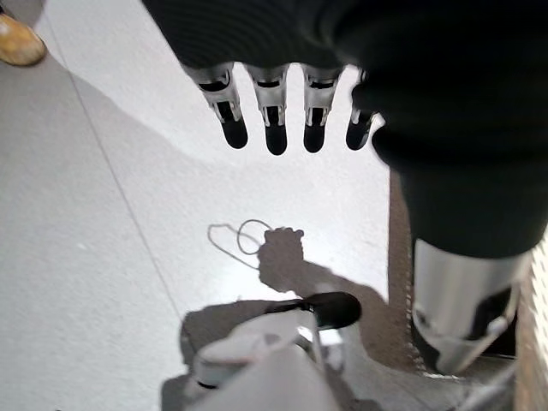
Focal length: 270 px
**What's the depth of the surface at 354,298 in this frame? Measure in centimeters. Digits only.**
54.4

**From this vantage point, how far off is the surface at 325,168? Measure in centimeters. Digits only.**
63.2

**Which of the surface at 72,16 and the surface at 245,251 is at the front, depth-wise?**
surface at 245,251

**Which of the two, the surface at 170,300 or the surface at 223,25, is further from the camera?**
surface at 170,300

**Distance of the surface at 524,274 from the lens? Measure in centimeters. Digits only.**
23.4

**Measure the surface at 245,251 to the surface at 223,25, straight line. Measure in centimeters. Digits only.**
51.8

